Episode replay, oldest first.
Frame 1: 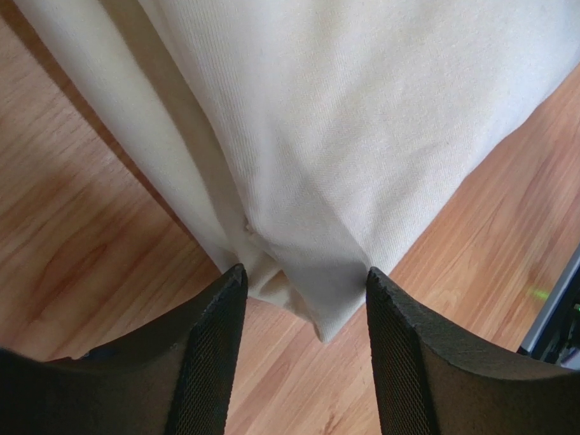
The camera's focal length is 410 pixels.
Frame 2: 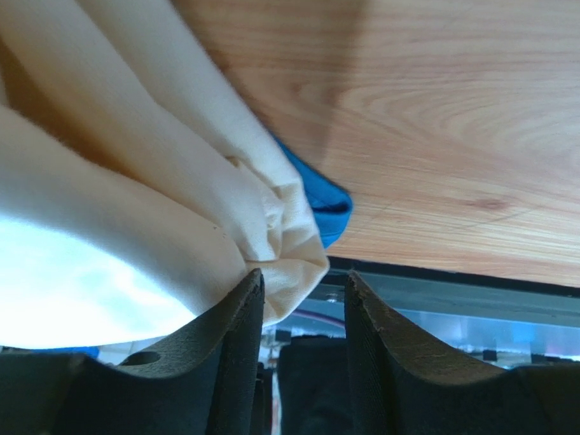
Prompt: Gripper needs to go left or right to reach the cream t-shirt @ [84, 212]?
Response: Left

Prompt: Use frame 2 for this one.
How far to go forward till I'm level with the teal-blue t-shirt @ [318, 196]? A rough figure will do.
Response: 4 centimetres

